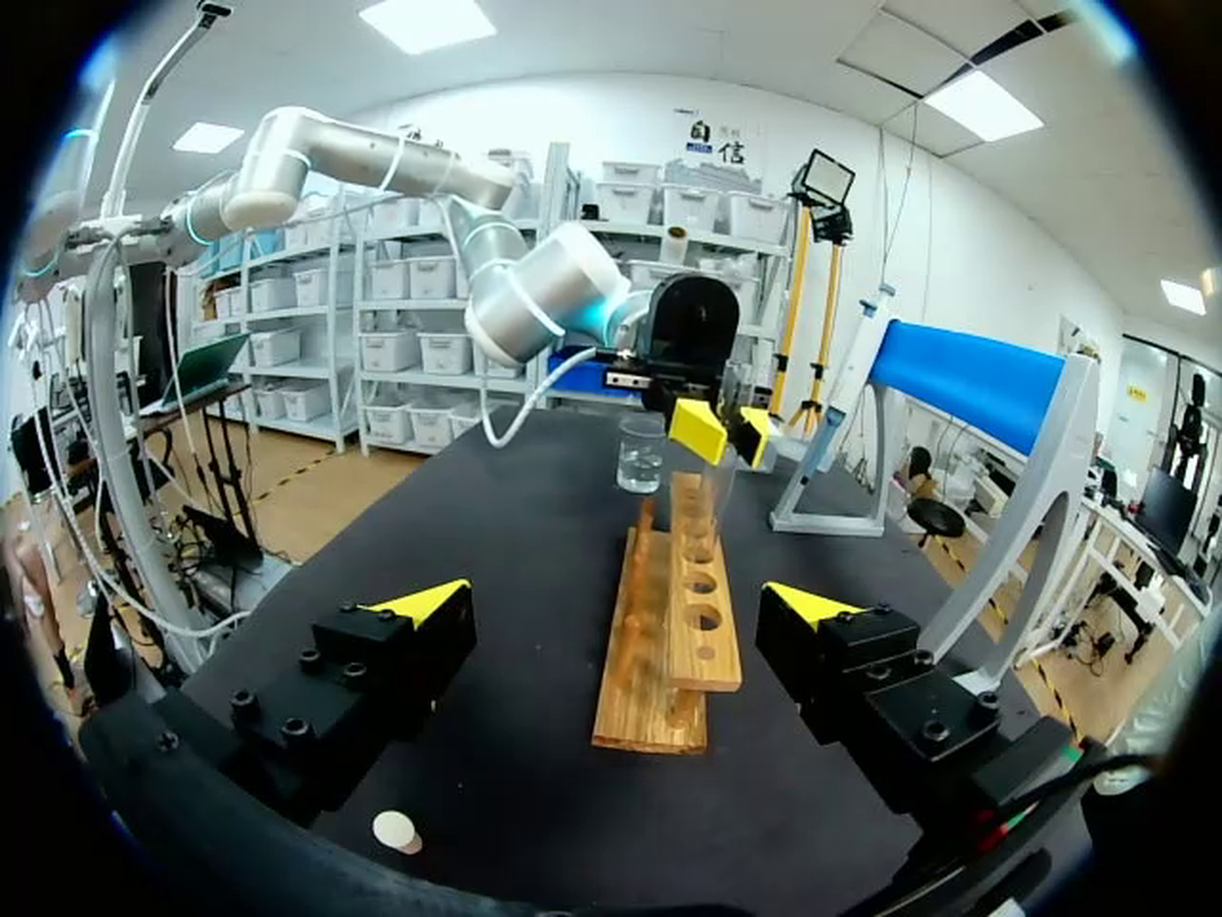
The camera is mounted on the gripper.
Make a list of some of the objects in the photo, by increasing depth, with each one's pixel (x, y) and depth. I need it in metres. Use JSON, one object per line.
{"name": "black stool", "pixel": [934, 516], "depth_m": 1.360}
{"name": "white storage bin", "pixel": [751, 216], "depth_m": 1.609}
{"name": "white storage bin", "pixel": [690, 207], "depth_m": 1.659}
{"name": "white storage bin", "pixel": [613, 172], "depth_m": 1.672}
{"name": "white storage bin", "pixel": [627, 203], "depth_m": 1.730}
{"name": "white storage bin", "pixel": [394, 216], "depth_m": 1.736}
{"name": "white storage bin", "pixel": [430, 277], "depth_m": 1.843}
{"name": "white storage bin", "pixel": [312, 287], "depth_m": 1.853}
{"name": "white storage bin", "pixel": [388, 279], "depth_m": 1.893}
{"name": "white storage bin", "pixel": [380, 352], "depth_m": 1.971}
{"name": "white storage bin", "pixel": [442, 352], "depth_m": 2.004}
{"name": "white storage bin", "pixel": [432, 428], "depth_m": 2.098}
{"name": "white storage bin", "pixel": [388, 425], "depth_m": 2.100}
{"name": "white storage bin", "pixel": [304, 402], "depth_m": 2.213}

